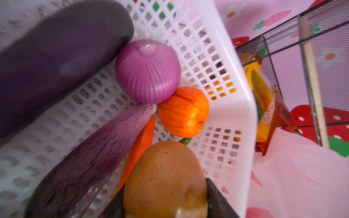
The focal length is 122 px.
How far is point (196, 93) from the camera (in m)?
0.14
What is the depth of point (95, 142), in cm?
10.5
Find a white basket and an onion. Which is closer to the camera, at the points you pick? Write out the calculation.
White basket: at (236, 113), depth ≈ 17.1 cm
Onion: at (149, 71), depth ≈ 11.3 cm
Depths: 11.3 < 17.1
Closer: onion
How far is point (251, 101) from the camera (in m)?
0.16
